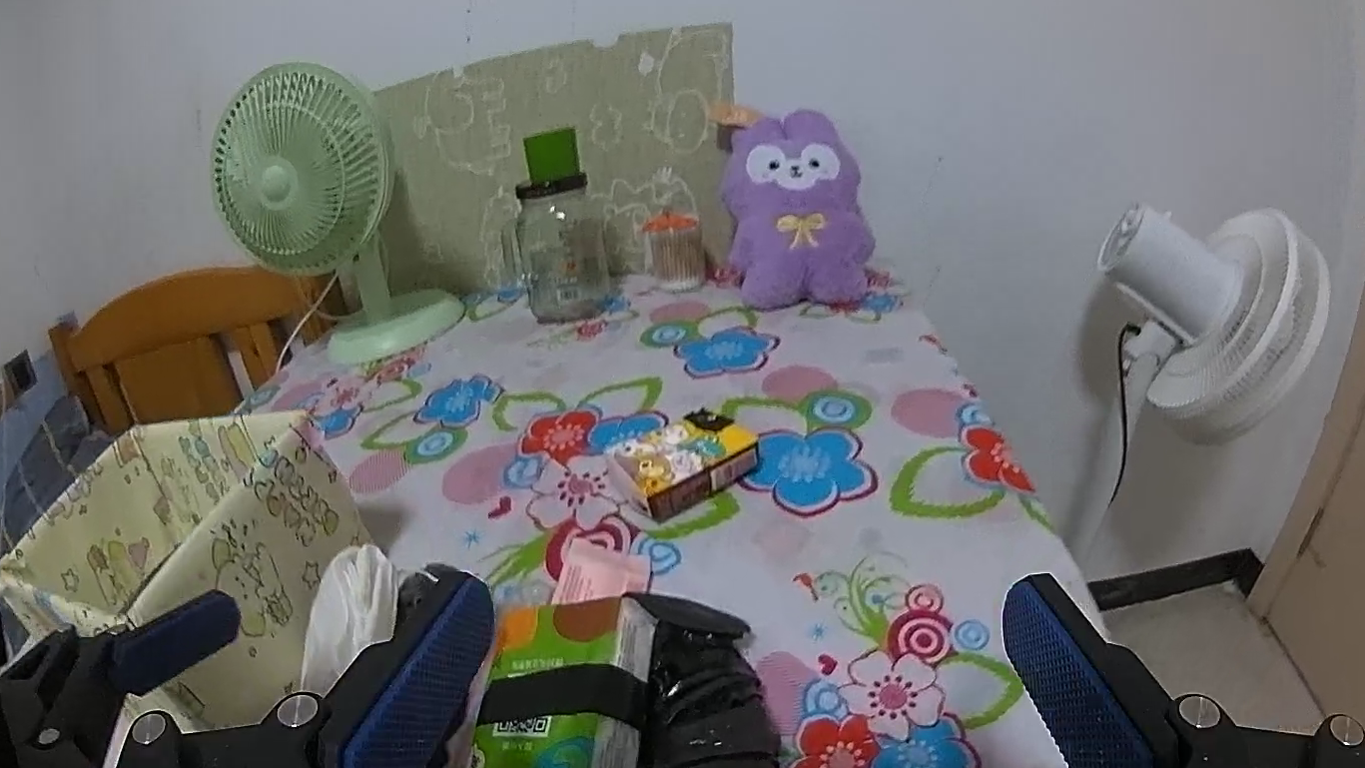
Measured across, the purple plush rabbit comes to 5 inches.
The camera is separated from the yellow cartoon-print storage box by 7 inches.
